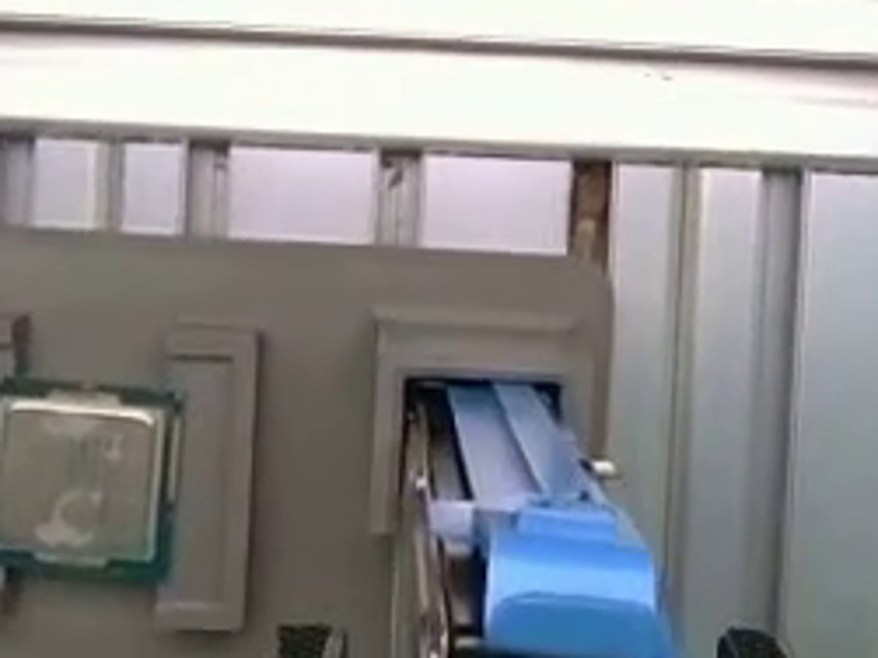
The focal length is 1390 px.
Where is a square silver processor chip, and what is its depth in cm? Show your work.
Pixel: (78, 449)
Edge pixels: (73, 570), (87, 386)
Span in the image = sqrt((87 - 73)^2 + (570 - 386)^2) = 185 px
Actual span: about 3.6 cm
Depth = focal length * actual span / span in the image = 1390 * 3.6 / 185 = 27.0 cm
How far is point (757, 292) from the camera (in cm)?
28.9
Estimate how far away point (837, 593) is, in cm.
29.0
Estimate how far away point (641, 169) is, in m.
0.29
